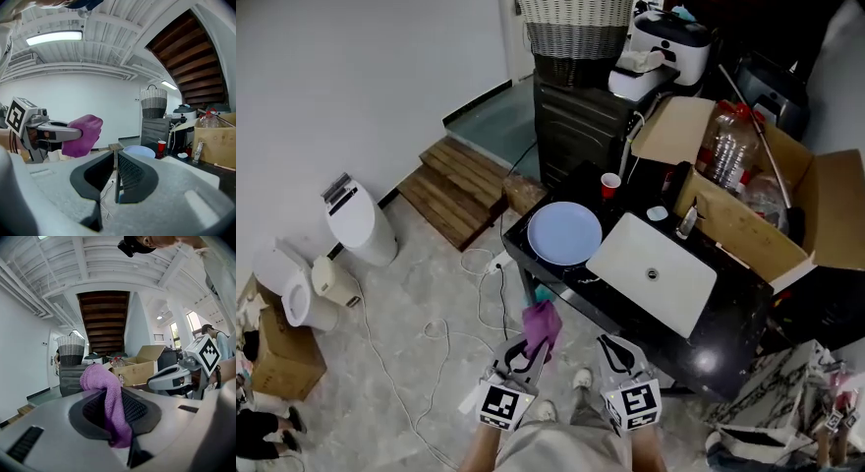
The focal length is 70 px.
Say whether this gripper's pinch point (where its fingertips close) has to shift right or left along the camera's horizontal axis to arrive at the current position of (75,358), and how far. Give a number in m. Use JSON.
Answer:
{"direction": "left", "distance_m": 0.584}

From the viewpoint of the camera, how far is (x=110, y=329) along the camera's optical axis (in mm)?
2254

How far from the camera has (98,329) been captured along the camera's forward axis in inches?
84.33

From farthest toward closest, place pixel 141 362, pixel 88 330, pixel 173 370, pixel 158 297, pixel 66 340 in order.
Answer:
pixel 88 330, pixel 158 297, pixel 141 362, pixel 66 340, pixel 173 370

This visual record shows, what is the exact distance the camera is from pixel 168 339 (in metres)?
3.603

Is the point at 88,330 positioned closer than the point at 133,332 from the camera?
No

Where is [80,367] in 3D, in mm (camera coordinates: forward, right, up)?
(883, -532, -194)

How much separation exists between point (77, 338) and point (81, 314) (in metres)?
1.181

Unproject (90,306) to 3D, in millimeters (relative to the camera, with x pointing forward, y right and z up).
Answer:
(1547, -714, 1281)

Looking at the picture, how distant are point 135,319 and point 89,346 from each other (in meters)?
1.922

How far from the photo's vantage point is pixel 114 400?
3.33 inches

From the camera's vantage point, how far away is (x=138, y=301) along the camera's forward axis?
4.390 ft

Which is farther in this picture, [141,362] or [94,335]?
[94,335]

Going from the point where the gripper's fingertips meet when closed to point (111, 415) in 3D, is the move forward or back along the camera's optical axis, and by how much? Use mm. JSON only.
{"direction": "back", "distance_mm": 30}

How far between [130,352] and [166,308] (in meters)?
2.233

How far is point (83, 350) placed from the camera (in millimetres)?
1014

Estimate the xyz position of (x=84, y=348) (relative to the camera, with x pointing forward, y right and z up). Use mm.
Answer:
(1049, -542, 94)

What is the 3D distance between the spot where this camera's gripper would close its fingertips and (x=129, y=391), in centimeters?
2.8

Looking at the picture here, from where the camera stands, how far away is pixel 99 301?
1508mm

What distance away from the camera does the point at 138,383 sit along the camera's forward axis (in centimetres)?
83.2

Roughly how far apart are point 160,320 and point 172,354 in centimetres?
259.6

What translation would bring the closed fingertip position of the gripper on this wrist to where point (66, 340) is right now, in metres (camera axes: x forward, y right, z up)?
(0.678, -0.700, 0.231)

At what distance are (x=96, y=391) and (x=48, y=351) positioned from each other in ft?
9.078

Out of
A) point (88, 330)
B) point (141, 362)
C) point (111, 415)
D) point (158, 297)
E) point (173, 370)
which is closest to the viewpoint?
point (111, 415)

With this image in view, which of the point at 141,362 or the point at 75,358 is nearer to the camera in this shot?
the point at 75,358

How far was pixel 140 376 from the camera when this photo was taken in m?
0.829

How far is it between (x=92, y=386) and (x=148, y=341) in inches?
51.19
